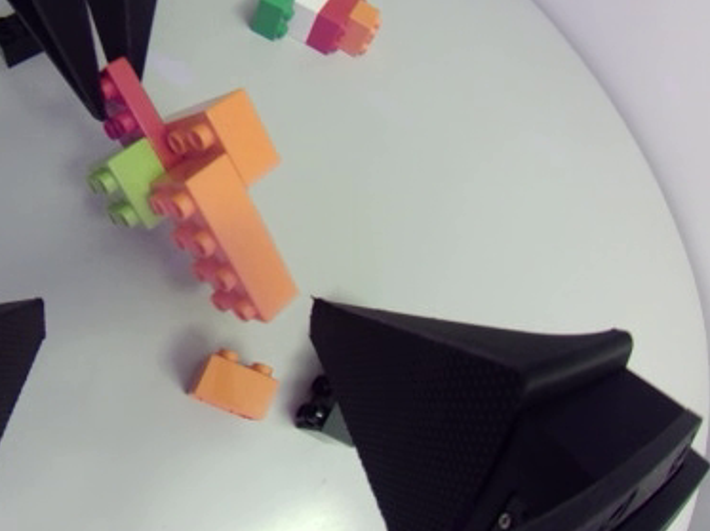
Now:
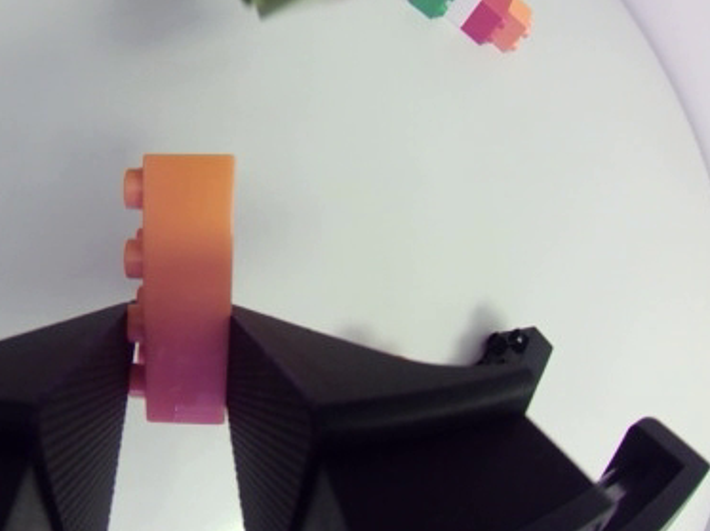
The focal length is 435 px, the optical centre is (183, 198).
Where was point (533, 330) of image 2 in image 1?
[379, 312]
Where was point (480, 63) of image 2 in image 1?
[326, 72]
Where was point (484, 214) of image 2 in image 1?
[328, 212]
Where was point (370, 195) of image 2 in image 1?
hidden
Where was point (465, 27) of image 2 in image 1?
[309, 41]
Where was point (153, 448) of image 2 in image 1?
[32, 443]
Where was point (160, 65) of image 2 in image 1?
[18, 127]
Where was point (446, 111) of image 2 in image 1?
[284, 124]
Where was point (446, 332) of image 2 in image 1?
[294, 325]
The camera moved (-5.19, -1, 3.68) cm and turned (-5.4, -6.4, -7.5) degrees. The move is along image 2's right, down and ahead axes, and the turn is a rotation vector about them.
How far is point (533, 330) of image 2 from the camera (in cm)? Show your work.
Same point in image 1: (379, 312)
Lens distortion: too large to triangulate
Depth ≈ 14.0 cm
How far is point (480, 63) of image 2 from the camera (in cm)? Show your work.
Same point in image 1: (326, 72)
Lens distortion: too large to triangulate
Depth ≈ 22.7 cm
